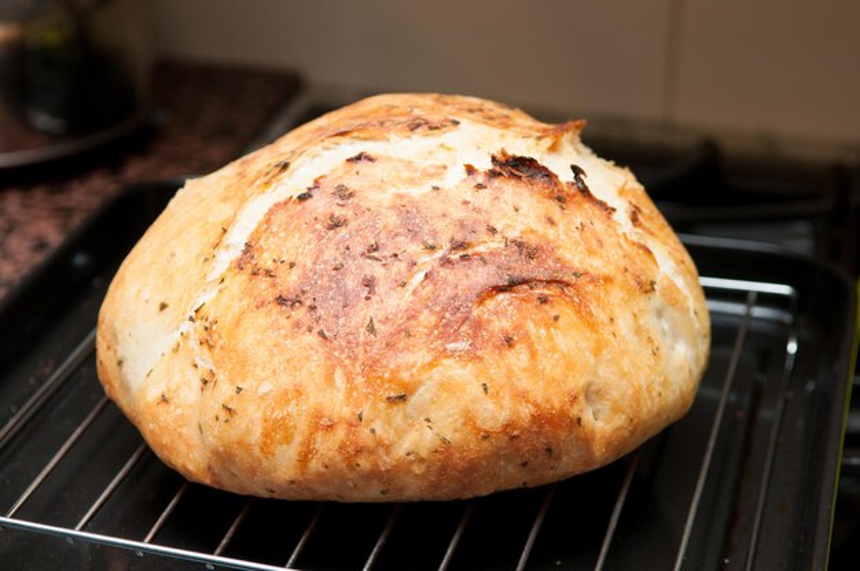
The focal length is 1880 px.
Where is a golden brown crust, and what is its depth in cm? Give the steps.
Position in the image: (407, 309)
Endpoints: (98, 334), (699, 288)
Apparent span = sqrt((699 - 98)^2 + (334 - 288)^2) = 603 px
Physical span: about 23.0 cm
Distance = focal length * physical span / apparent span = 1880 * 23.0 / 603 = 71.7 cm
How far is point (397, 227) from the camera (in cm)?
72.0
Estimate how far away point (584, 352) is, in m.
0.71
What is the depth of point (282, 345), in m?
0.70
